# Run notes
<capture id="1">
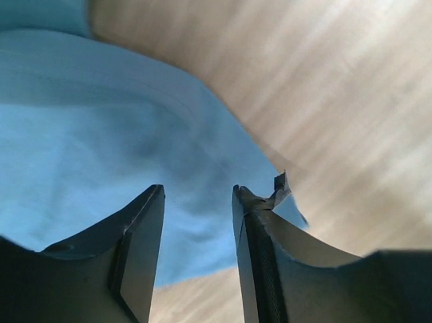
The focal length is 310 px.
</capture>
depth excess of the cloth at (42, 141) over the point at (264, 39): 1.0in.
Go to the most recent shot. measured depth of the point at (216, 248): 8.1in.
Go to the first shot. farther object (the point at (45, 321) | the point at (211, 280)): The point at (211, 280).
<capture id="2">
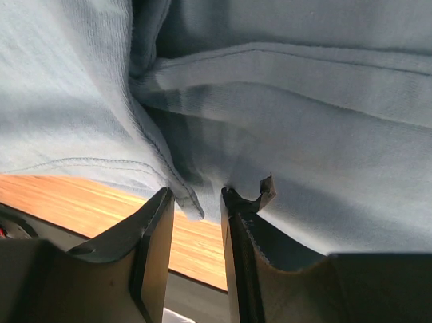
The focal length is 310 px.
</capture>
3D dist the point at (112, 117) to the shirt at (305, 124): 3.3in.
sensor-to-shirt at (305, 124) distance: 4.3in.
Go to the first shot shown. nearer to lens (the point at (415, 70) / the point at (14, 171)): The point at (415, 70).
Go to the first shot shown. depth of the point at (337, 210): 7.4in.
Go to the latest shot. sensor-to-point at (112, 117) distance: 5.5in.
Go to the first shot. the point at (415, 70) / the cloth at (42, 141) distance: 7.2in.
